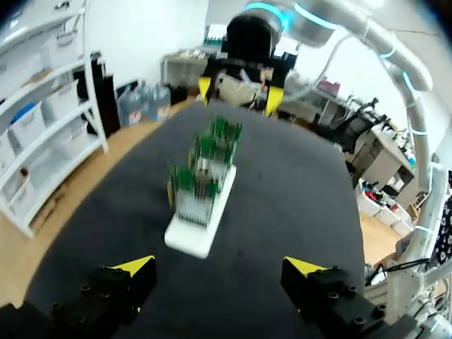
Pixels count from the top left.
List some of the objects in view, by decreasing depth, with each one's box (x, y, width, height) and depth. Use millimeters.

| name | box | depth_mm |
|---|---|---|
| large water bottle | [148, 84, 23, 38] | 1769 |
| large water bottle | [138, 81, 17, 36] | 1667 |
| large water bottle | [118, 88, 24, 39] | 1600 |
| green circuit board | [211, 117, 31, 27] | 310 |
| small white block | [165, 165, 71, 94] | 296 |

